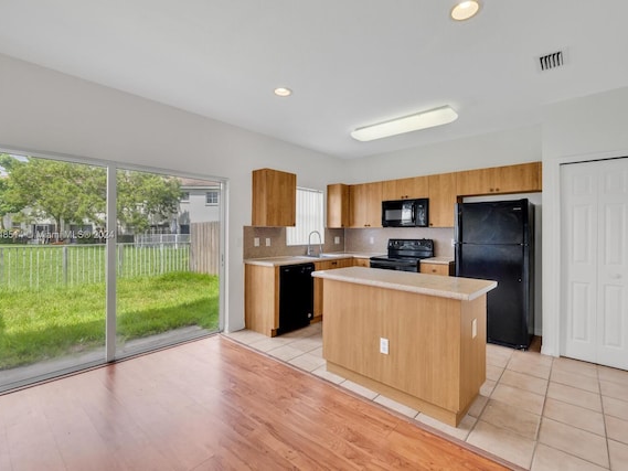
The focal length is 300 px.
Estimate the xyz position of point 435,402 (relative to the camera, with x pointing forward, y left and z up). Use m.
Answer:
(2.10, -0.86, -1.17)

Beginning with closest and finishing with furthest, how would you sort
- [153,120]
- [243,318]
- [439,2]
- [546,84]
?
[439,2] < [546,84] < [153,120] < [243,318]

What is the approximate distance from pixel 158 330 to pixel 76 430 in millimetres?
1544

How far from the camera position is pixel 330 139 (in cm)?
457

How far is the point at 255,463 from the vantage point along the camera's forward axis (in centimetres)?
176

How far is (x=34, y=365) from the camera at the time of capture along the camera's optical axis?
2.83 m

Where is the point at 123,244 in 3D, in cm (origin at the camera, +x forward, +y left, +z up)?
(326, 198, -9)

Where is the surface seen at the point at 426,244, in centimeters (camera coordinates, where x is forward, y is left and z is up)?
(474, -180, -14)

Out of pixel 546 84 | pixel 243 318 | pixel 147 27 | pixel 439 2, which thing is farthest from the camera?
pixel 243 318

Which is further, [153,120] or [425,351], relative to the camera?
[153,120]

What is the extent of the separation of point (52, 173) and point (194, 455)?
107 inches

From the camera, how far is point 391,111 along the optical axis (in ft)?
11.4

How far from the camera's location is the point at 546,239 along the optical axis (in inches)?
125

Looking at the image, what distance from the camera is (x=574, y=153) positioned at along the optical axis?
2.99m

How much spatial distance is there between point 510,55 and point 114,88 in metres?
3.57

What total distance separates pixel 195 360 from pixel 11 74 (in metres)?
2.93

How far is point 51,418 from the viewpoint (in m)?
2.23

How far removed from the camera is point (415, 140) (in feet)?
15.0

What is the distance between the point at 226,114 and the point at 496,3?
2.85 meters

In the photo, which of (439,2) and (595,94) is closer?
(439,2)

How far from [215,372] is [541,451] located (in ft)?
8.42

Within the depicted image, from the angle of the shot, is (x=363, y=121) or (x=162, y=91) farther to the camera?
(x=363, y=121)

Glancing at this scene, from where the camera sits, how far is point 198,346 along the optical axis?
11.7 ft
